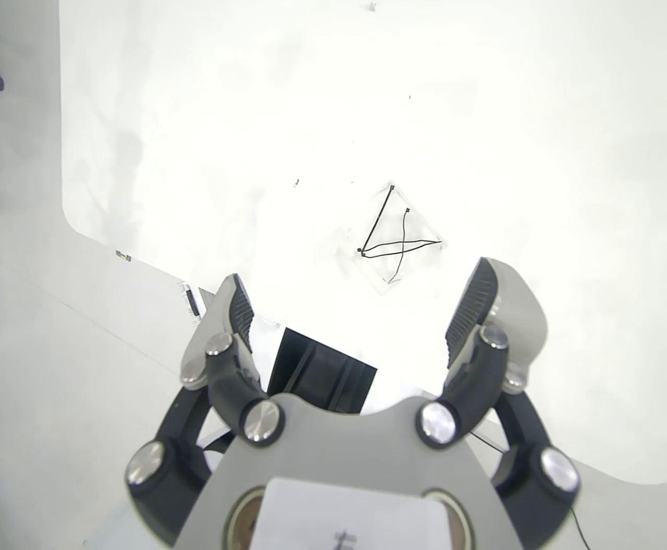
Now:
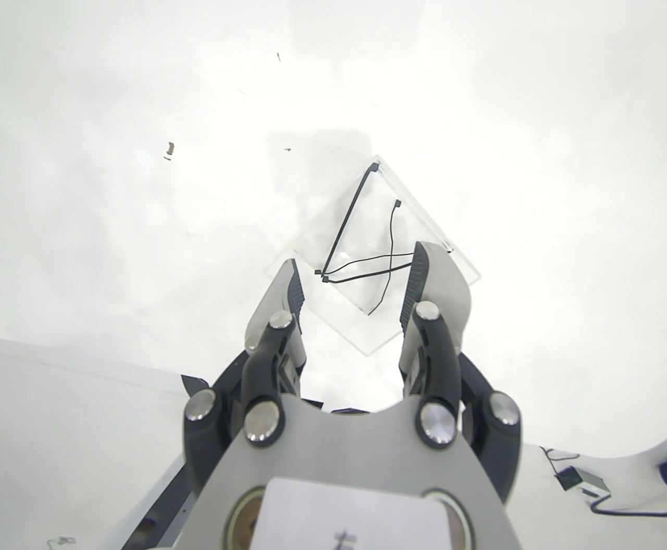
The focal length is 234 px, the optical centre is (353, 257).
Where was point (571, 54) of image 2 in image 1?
[499, 134]
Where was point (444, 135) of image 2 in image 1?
[433, 174]
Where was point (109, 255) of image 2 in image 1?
[253, 233]
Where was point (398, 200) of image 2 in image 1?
[408, 208]
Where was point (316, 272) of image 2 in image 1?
[358, 249]
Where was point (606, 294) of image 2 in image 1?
[564, 282]
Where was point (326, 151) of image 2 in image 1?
[370, 182]
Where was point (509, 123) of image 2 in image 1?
[469, 168]
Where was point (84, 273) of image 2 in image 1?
[238, 243]
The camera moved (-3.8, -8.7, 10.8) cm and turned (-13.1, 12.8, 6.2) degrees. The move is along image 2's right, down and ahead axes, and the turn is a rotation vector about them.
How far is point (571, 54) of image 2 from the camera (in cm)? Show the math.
Match in image 1: (499, 134)
Lens distortion: small
With the camera's turn undone = (499, 134) rotated by (13.1, -12.8, -6.2) degrees = (434, 60)
Disparity in x = 434 - 571 = -137 px
Pixels from centre = 434 - 353 = 81 px
Depth = (focal length · move right - pixels from centre · move ahead) / disparity = (234 · (-3.8) - 81 · 10.8) / (-137) = (-889.2 - 874.8) / (-137) = -1764 / (-137) = 12.9 cm
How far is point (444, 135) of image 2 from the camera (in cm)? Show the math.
Match in image 1: (433, 174)
Lens distortion: small
With the camera's turn undone = (433, 174) rotated by (13.1, -12.8, -6.2) degrees = (371, 107)
Disparity in x = 371 - 444 = -73 px
Pixels from centre = 371 - 353 = 18 px
Depth = (focal length · move right - pixels from centre · move ahead) / disparity = (234 · (-3.8) - 18 · 10.8) / (-73) = (-889.2 - 194.4) / (-73) = -1083.6 / (-73) = 14.8 cm
